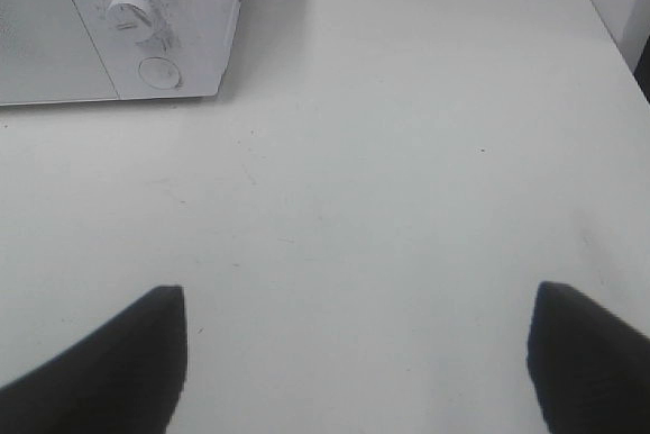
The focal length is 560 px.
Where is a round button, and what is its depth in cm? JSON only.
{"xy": [159, 73], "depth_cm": 50.5}
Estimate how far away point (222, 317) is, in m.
0.395
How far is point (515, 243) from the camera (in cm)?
42.4
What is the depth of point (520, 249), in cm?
42.1
